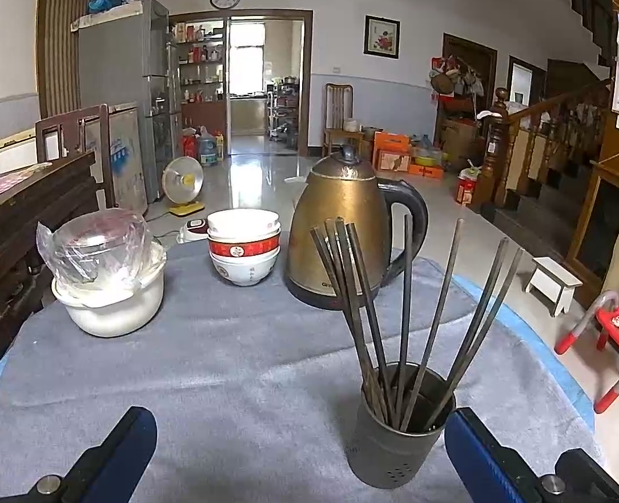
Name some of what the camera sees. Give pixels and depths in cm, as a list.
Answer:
- brass kettle [342,195]: 47.6 cm
- dark grey utensil cup [393,452]: 23.9 cm

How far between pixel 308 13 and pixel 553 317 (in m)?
4.267

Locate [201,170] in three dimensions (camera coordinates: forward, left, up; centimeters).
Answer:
(254.0, 80.9, 63.7)

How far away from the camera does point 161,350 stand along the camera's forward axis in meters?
0.423

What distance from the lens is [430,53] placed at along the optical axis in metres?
4.187

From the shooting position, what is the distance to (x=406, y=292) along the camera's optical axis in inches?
11.49

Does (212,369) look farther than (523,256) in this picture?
No

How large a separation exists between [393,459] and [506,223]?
9.559 feet

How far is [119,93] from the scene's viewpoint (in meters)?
2.283

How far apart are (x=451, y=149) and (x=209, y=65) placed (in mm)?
3394

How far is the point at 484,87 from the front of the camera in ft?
14.807

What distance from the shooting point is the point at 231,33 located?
394.3 centimetres

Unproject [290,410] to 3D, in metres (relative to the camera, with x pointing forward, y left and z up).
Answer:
(0.353, 0.020, -0.171)

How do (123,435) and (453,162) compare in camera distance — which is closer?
(123,435)

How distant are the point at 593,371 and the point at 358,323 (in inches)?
66.83

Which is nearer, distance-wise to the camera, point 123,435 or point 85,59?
point 123,435

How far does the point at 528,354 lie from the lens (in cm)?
41.9

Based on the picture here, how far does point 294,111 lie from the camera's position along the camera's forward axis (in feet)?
15.280
